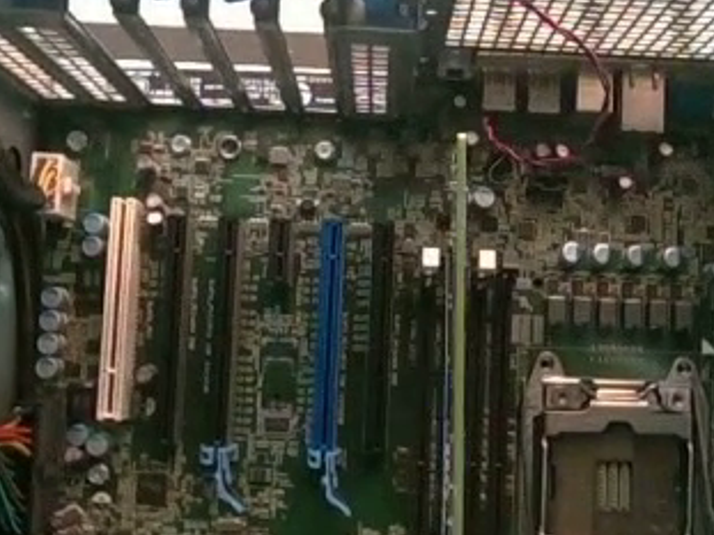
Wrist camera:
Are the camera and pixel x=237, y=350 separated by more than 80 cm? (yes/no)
no
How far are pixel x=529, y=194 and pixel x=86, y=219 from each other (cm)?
17.8 cm
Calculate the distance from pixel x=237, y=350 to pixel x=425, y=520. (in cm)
9.9 cm
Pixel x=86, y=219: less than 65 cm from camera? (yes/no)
yes
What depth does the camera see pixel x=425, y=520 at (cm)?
35.2 cm
